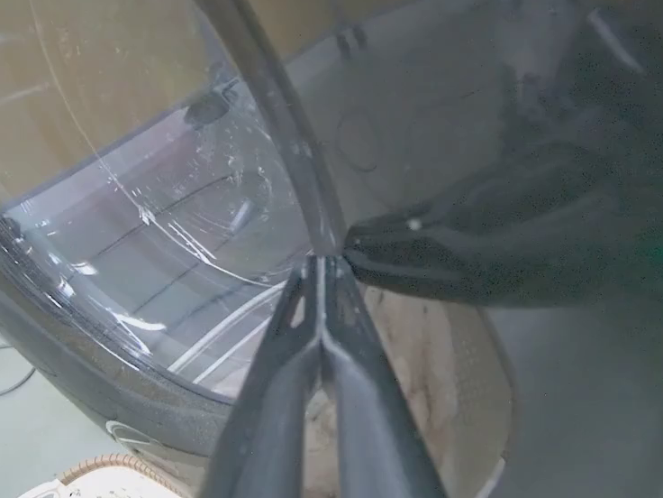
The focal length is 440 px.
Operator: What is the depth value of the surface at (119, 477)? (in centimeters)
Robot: 44.0 centimeters.
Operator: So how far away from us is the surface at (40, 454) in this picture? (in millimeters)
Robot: 614 millimeters.
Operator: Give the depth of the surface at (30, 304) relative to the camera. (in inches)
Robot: 12.1 inches.
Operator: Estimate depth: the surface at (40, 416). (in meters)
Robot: 0.662 meters.
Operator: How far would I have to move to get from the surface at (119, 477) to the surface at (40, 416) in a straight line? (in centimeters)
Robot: 32.6 centimeters.
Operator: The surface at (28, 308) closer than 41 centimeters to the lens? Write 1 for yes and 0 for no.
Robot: 1
